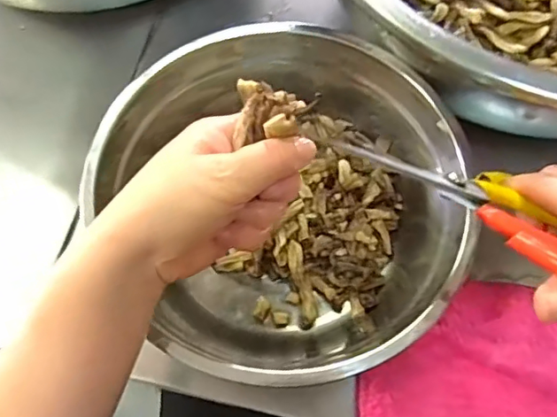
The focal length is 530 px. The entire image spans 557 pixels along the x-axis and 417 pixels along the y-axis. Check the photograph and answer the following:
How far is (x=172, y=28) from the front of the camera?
0.504m

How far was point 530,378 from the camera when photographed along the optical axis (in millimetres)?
357

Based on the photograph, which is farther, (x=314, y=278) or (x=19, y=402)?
(x=314, y=278)

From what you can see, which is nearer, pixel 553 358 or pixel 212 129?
pixel 212 129

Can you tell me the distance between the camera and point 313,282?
15.72 inches

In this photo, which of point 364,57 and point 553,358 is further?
point 364,57

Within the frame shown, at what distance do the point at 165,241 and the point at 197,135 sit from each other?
0.058 metres

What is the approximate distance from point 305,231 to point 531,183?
15.7 centimetres

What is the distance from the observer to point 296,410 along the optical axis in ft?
1.578

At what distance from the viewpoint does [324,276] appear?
40.1 cm

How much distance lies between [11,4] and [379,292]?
40.8cm

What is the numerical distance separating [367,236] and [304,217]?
52 millimetres

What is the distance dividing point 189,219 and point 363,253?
0.584 feet

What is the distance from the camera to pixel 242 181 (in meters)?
0.261

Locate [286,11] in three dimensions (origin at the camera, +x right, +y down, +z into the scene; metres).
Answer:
(0.008, -0.186, 0.507)

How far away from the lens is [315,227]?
15.75 inches

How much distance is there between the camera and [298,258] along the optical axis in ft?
1.276

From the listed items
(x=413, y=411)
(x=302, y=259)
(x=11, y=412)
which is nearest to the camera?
(x=11, y=412)

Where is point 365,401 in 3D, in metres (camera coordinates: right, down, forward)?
(0.059, 0.131, 0.360)

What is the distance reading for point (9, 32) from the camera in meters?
0.489

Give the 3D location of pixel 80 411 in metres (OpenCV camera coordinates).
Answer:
(-0.099, 0.102, 0.264)

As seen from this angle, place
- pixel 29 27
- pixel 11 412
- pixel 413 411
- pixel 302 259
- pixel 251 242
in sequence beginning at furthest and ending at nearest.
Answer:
1. pixel 29 27
2. pixel 302 259
3. pixel 413 411
4. pixel 251 242
5. pixel 11 412
